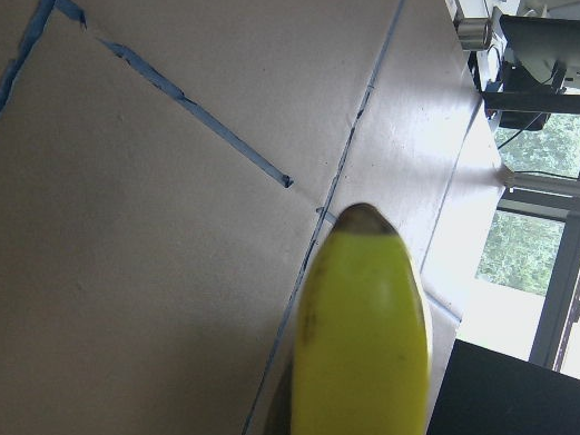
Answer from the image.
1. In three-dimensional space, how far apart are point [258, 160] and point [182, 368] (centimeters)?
21.1 cm
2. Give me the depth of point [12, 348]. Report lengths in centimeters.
33.6 cm
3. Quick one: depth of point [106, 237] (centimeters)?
38.0 cm
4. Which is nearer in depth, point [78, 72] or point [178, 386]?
point [78, 72]
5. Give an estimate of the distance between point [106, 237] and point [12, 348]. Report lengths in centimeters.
9.7 cm
